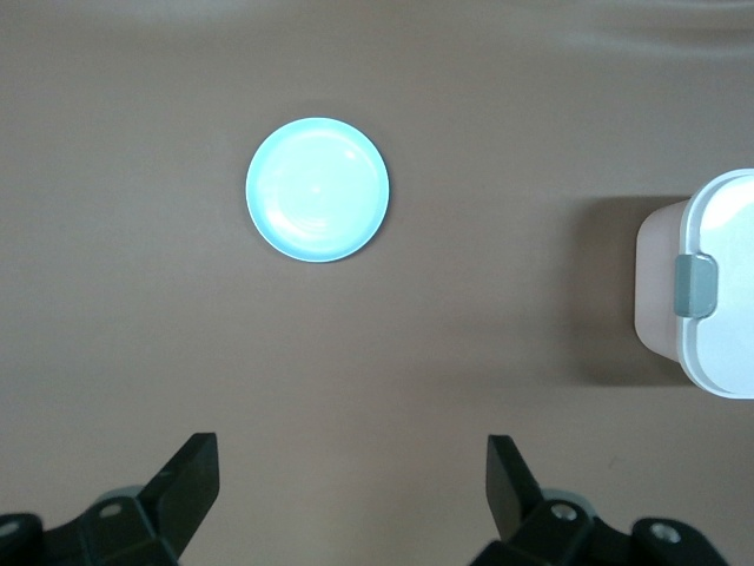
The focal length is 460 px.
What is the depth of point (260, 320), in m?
0.617
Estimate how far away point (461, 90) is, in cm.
60.3
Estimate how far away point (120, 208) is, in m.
0.608
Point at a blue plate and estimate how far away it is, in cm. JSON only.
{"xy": [317, 188], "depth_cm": 60.5}
